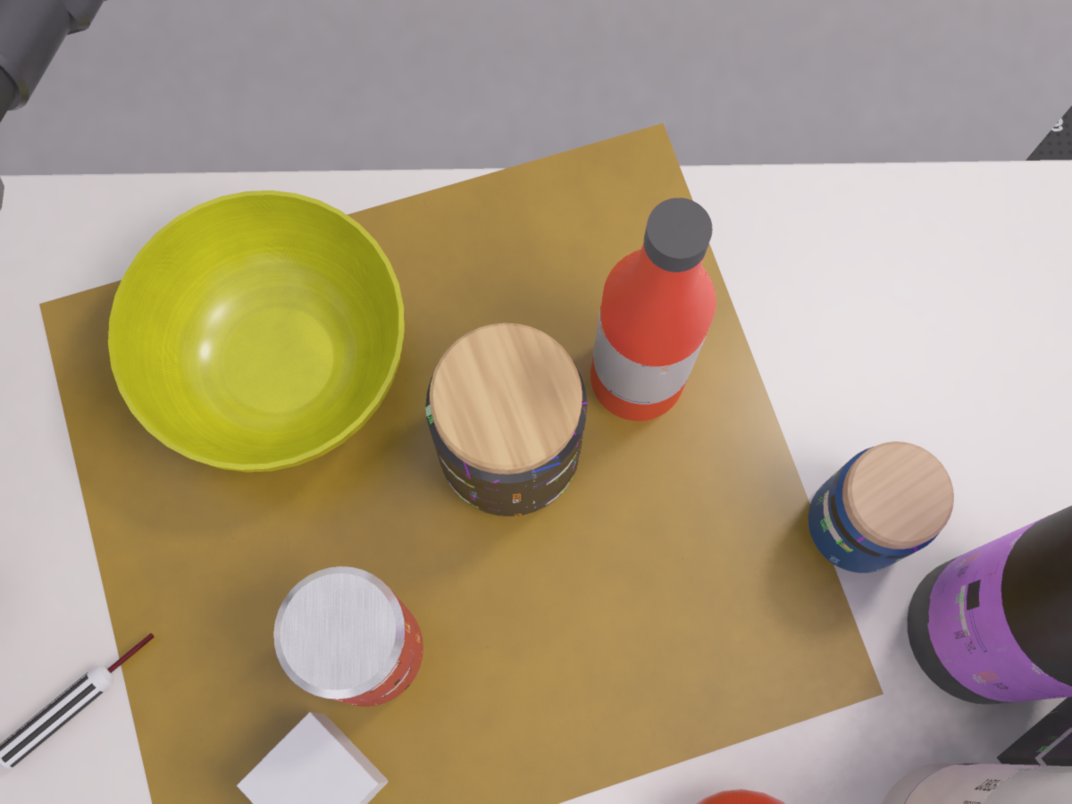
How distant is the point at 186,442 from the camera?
0.73 meters

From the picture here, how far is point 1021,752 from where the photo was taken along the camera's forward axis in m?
0.69

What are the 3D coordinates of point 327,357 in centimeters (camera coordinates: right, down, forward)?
(-13.2, -2.8, 78.4)

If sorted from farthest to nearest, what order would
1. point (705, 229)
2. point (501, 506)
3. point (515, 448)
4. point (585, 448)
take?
point (585, 448)
point (501, 506)
point (515, 448)
point (705, 229)

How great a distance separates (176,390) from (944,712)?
500mm

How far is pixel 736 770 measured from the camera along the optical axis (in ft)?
2.37

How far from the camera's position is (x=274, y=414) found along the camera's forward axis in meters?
0.77

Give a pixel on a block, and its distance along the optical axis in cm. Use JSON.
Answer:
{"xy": [314, 768], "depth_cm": 66.8}

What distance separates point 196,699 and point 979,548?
0.46 meters

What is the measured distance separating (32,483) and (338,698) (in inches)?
10.94

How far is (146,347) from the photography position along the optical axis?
2.464 feet

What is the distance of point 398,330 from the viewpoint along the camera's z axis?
0.72m

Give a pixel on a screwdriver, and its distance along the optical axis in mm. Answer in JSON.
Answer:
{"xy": [61, 710], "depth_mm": 714}

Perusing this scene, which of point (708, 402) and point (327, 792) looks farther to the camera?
point (708, 402)

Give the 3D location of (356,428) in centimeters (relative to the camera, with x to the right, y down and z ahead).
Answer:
(-10.3, 1.5, 70.9)

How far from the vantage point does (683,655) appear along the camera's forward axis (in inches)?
29.08

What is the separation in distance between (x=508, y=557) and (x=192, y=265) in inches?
10.49

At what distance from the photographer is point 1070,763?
24.71 inches

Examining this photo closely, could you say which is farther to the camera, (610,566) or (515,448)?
(610,566)
